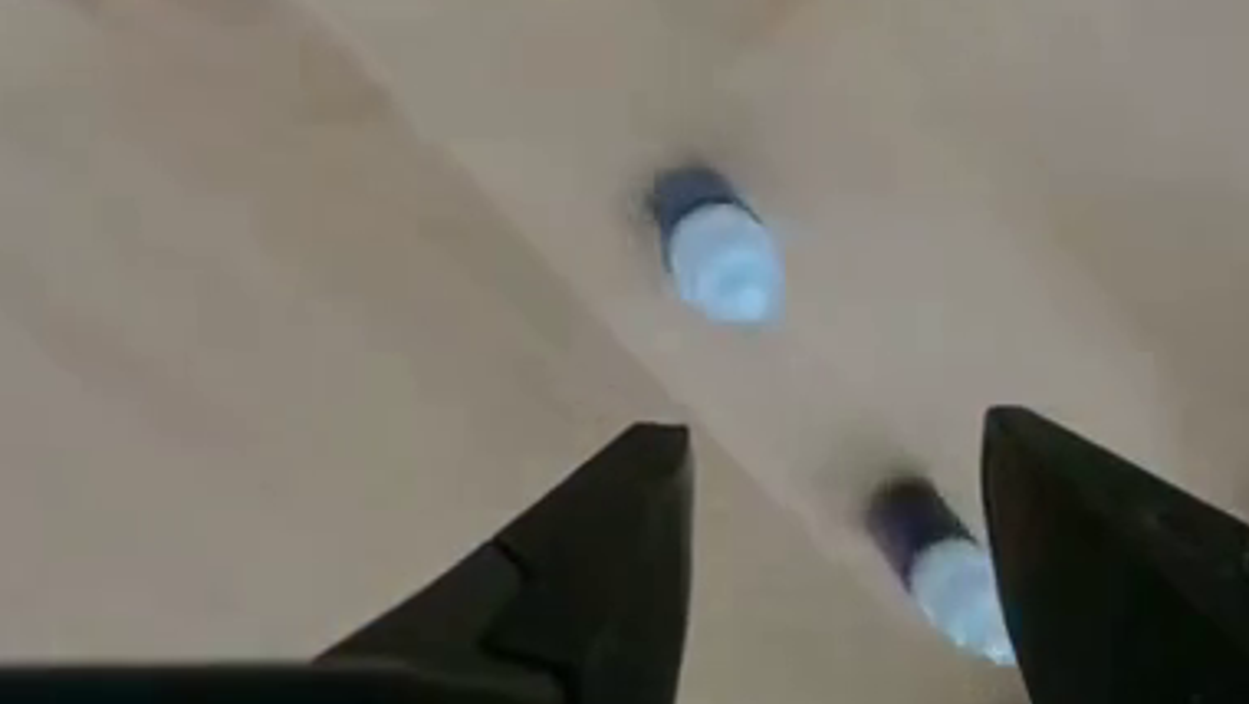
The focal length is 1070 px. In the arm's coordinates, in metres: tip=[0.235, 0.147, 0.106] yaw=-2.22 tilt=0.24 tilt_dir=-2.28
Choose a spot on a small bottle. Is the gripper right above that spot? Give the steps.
Small bottle: pixel (714, 241)
Where the gripper would land: (655, 157)
Error right in the picture ≈ 0.008 m
Error up in the picture ≈ -0.013 m
Picture right, in the arm's axes = (cos(yaw), sin(yaw)) = (cos(-2.22), sin(-2.22)) = (-0.605, -0.797)
Picture up, in the arm's axes = (-sin(yaw), cos(yaw)) = (0.797, -0.605)
Move = error right * picture right + error up * picture up = 0.008 * (-0.605, -0.797) + (-0.013) * (0.797, -0.605) = (-0.015, 0.001) m
Goal = tip + move = (0.235, 0.147) + (-0.015, 0.001) = (0.220, 0.148) m
Length of the move = sqrt((-0.015)^2 + 0.001^2) = 0.015 m
Lined up (within 0.02 m)? 0.015 < 0.02, so yes
